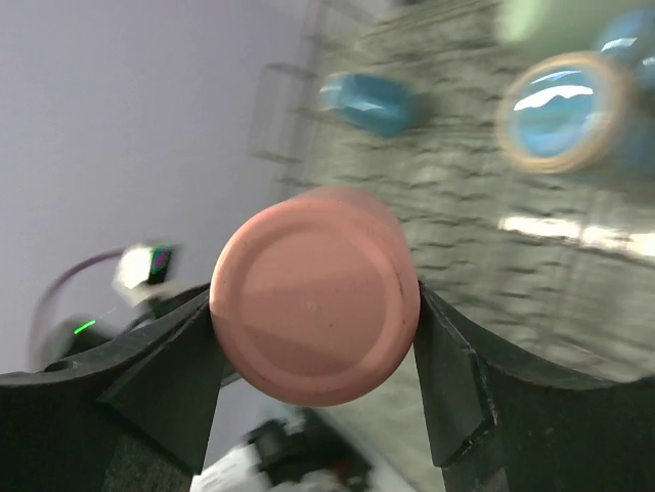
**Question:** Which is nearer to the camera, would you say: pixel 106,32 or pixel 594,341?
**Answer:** Pixel 594,341

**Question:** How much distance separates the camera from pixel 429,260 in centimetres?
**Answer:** Approximately 56.6 cm

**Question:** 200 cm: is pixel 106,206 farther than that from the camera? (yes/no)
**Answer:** No

